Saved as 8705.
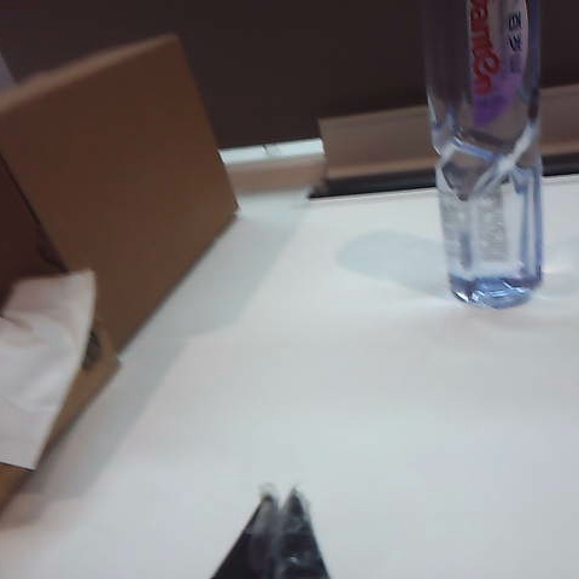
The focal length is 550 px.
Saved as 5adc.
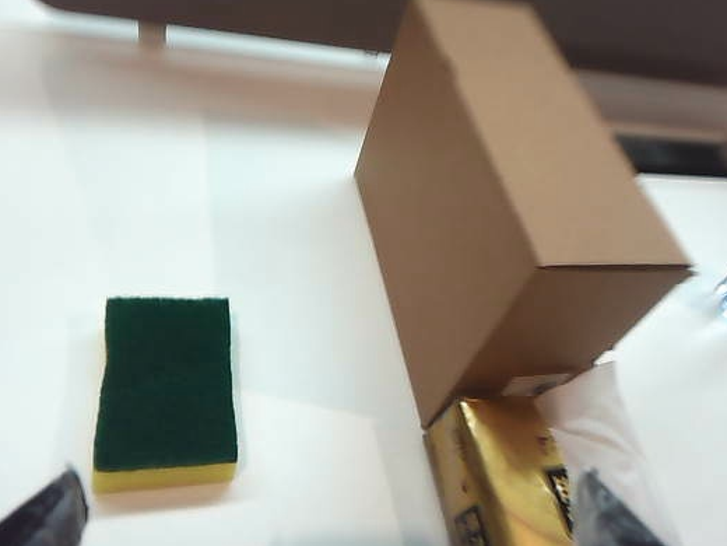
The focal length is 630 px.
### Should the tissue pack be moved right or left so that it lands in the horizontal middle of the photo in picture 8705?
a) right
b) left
a) right

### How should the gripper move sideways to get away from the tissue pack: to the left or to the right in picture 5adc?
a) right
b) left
b) left

